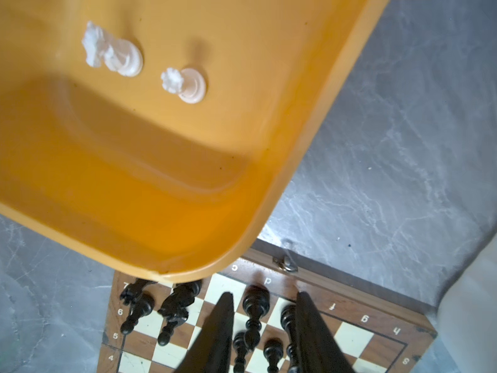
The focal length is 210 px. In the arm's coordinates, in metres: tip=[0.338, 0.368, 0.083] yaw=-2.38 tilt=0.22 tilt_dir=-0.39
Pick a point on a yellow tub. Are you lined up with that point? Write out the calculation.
Yellow tub: at (149, 179)
Spot straight below the gripper: (270, 230)
Error right in the image: about -0.082 m
Error up in the image: about 0.038 m
Image right, in the arm's axes = (cos(yaw), sin(yaw)) = (cos(-2.38), sin(-2.38)) = (-0.724, -0.690)
Image up, in the arm's axes = (-sin(yaw), cos(yaw)) = (0.690, -0.724)
Move = error right * image right + error up * image up = -0.082 * (-0.724, -0.690) + 0.038 * (0.690, -0.724) = (0.086, 0.029) m
New position = tip + move = (0.338, 0.368) + (0.086, 0.029) = (0.424, 0.397) m
Length of the move = sqrt(0.086^2 + 0.029^2) = 0.091 m
Lined up (within 0.02 m)? 0.091 >= 0.02, so no
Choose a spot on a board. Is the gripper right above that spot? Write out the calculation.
Board: at (385, 336)
Spot straight below the gripper: (270, 230)
Error right in the image: about 0.087 m
Error up in the image: about -0.072 m
Image right, in the arm's axes = (cos(yaw), sin(yaw)) = (cos(-2.38), sin(-2.38)) = (-0.724, -0.690)
Image up, in the arm's axes = (-sin(yaw), cos(yaw)) = (0.690, -0.724)
Move = error right * image right + error up * image up = 0.087 * (-0.724, -0.690) + (-0.072) * (0.690, -0.724) = (-0.113, -0.008) m
New position = tip + move = (0.338, 0.368) + (-0.113, -0.008) = (0.225, 0.360) m
Length of the move = sqrt((-0.113)^2 + (-0.008)^2) = 0.113 m
Lined up (within 0.02 m)? 0.113 >= 0.02, so no
